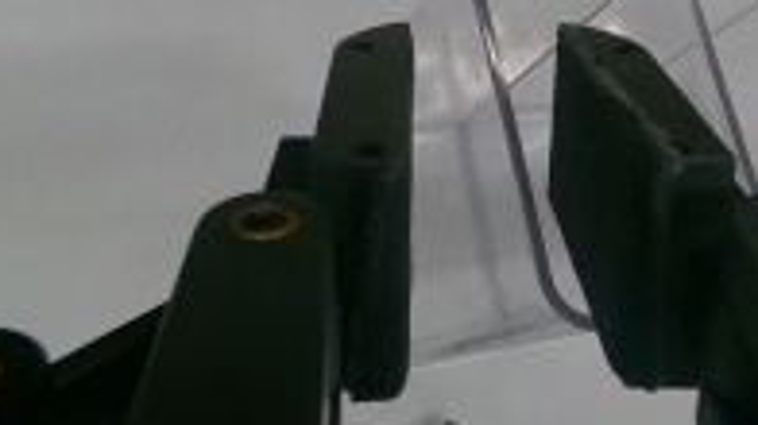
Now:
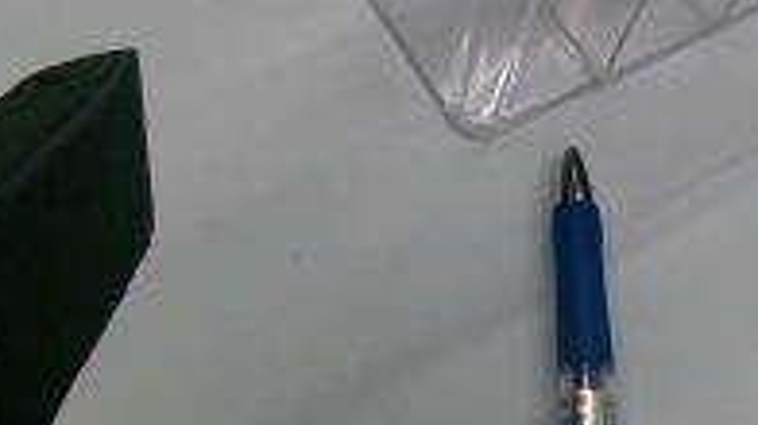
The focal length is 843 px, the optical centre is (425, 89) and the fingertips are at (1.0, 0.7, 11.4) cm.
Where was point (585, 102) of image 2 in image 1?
[490, 356]
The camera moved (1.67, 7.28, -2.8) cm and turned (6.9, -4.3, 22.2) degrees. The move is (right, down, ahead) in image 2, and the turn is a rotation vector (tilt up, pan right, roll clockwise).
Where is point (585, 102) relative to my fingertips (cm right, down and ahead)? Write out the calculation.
In image 1: (490, 356)
Lens distortion: small
Corrected for the turn = (490, 356) rotated by (-6.9, 4.3, -22.2) degrees = (679, 414)
Parallax in y = 414 - 102 = 312 px
Pixels from centre = 414 - 89 = 325 px
Depth = (focal length × move down - pixels from centre × move ahead) / parallax = (843 × 7.28 - 325 × (-2.8)) / 312 = (6137.04 - (-910)) / 312 = 7047.04 / 312 = 22.6 cm
Right of the camera = (x - centre x) × depth / focal length = (585 - 425) × 22.6 / 843 = 4.3 cm
Down from the camera = (y - centre y) × depth / focal length = (102 - 89) × 22.6 / 843 = 0.3 cm
From the fingertips = (right, down, depth) - fingertips = (4.3, 0.3, 22.6) - (1.0, 0.7, 11.4) = (3.3, -0.4, 11.2) cm
Is that point where the fingertips would close? no
